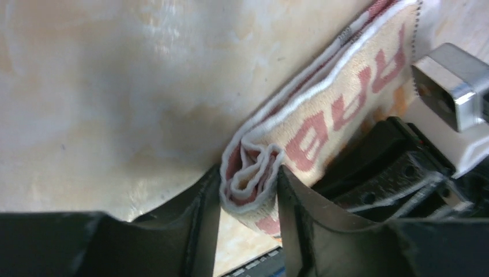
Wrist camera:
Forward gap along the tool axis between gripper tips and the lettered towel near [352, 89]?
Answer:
Around 2.0 inches forward.
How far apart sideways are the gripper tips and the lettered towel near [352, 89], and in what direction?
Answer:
Estimate: 2.7 inches to the right.
